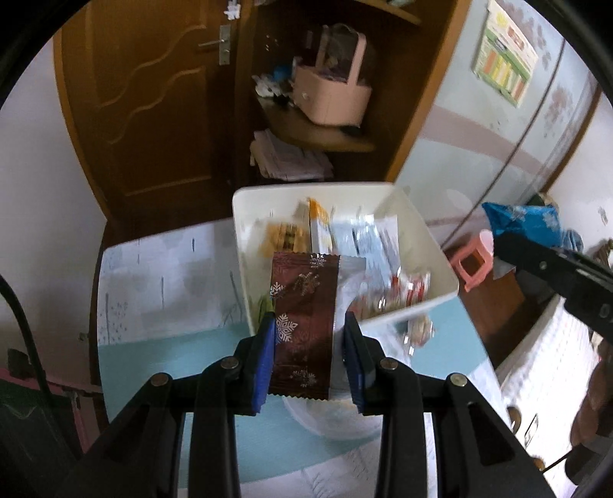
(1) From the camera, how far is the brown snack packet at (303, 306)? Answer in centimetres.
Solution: The depth is 11.5 cm.
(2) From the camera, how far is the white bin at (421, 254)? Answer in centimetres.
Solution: The depth is 38.6 cm.
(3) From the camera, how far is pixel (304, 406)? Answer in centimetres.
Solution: The depth is 26.9 cm.
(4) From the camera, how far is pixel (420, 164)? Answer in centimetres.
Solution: The depth is 65.6 cm.
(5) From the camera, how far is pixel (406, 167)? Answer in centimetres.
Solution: The depth is 65.1 cm.
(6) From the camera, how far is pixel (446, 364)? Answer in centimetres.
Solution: The depth is 32.6 cm.
